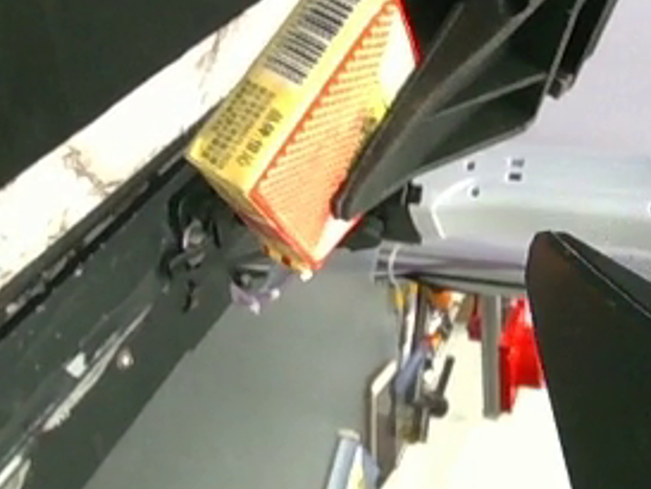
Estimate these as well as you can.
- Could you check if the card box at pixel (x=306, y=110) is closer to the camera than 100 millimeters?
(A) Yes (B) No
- B
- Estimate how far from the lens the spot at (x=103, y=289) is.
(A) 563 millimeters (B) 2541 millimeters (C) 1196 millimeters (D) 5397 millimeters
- A
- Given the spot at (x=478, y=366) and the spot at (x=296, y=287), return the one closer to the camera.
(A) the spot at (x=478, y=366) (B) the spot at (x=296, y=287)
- B
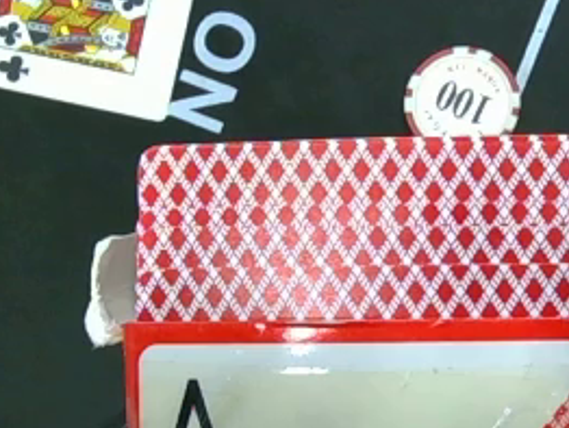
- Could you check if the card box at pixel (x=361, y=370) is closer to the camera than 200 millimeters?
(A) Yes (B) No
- A
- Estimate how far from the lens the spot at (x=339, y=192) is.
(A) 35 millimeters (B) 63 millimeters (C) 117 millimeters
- C
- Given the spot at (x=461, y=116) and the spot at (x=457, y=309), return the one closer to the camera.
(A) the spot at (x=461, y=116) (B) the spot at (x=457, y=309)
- B
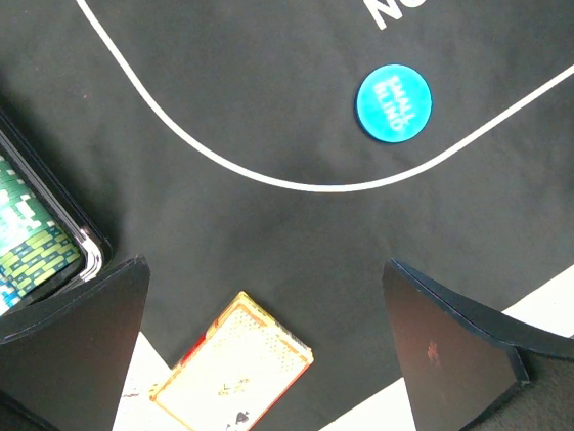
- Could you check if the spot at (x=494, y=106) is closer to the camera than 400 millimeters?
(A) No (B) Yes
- B
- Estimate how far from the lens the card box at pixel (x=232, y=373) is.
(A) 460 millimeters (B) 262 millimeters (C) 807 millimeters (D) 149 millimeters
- B
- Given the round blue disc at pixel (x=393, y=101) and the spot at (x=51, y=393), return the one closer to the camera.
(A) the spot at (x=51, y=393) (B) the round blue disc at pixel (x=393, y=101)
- A
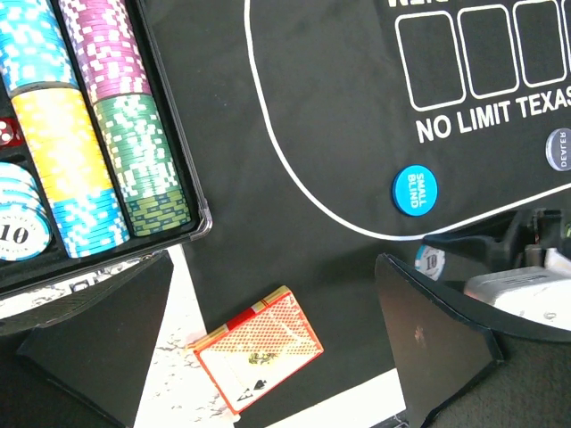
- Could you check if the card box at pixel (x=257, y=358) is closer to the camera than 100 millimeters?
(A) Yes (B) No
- B
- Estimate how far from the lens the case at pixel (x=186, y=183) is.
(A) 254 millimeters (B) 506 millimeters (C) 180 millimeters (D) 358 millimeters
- A
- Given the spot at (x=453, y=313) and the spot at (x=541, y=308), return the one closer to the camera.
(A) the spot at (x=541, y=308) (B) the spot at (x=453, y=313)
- B
